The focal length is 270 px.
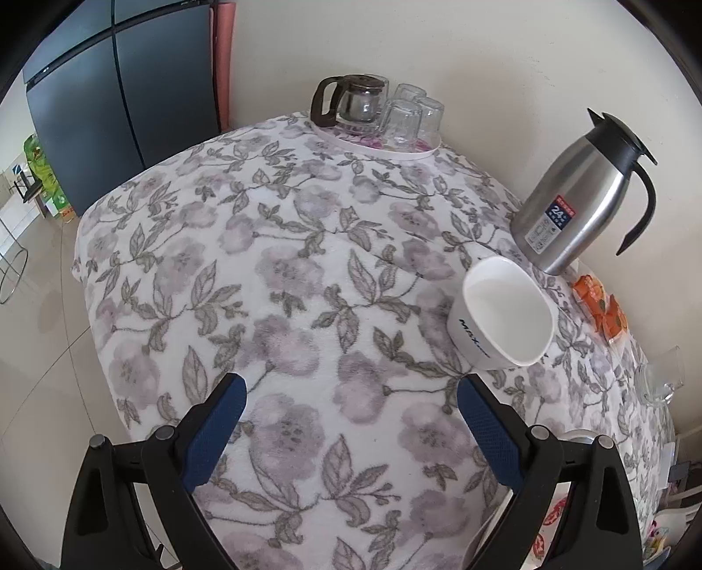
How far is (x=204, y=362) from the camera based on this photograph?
213 mm

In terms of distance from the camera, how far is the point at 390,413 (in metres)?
0.22

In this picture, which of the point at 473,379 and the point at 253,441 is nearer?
the point at 473,379

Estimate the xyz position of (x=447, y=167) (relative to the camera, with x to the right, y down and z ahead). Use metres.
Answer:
(0.184, -0.226, 0.458)

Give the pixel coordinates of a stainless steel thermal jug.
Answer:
(575,197)

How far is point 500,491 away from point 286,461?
0.700 feet

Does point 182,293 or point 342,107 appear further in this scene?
point 342,107

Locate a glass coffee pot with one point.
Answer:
(351, 100)

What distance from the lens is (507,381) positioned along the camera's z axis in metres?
0.25

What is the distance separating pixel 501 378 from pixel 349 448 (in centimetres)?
17.7

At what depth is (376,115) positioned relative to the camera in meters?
0.42

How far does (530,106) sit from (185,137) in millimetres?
1361

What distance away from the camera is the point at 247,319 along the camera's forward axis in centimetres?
24.3

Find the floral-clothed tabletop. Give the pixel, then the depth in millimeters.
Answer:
[281,272], 276 millimeters

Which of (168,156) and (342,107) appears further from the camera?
(168,156)

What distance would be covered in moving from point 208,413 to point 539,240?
43.3 centimetres

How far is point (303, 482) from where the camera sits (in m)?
0.17

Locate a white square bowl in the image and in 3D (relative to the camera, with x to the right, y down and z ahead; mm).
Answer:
[503,320], at (183, 40, 285)

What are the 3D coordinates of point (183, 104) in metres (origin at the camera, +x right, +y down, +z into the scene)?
(-0.751, -0.834, 0.845)

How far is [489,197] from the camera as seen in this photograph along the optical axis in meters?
0.43

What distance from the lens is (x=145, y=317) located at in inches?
8.77
